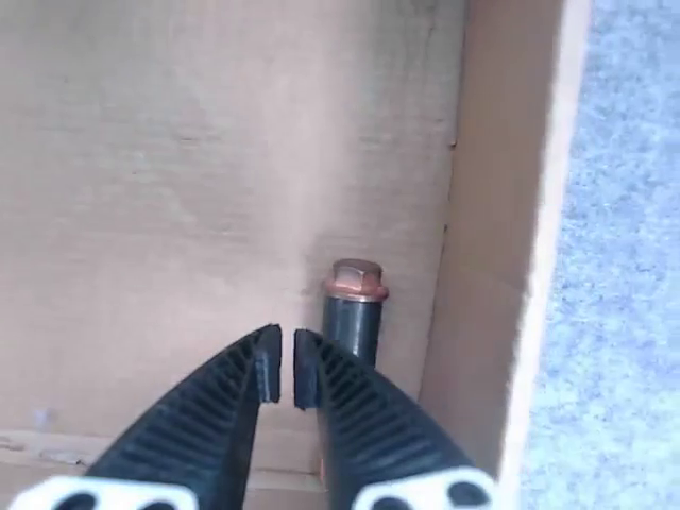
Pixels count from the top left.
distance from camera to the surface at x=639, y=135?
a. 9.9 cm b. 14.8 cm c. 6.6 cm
b
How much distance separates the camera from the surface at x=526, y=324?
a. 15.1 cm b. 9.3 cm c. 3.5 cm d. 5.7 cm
b
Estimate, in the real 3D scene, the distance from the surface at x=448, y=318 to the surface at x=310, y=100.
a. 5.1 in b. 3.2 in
b
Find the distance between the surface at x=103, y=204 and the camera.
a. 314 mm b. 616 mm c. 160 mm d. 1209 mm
c
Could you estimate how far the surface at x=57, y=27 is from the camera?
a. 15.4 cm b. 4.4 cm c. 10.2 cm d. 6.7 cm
a
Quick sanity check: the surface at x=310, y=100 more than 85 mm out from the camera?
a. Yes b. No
a
